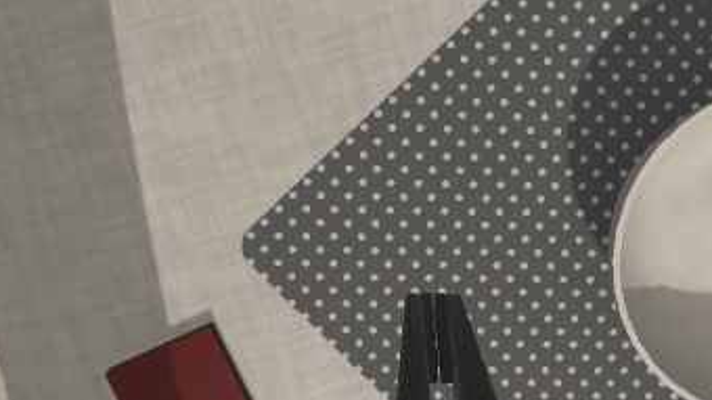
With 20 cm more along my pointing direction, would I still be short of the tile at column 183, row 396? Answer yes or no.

No

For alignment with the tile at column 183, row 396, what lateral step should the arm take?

4.3 in left, more or less.

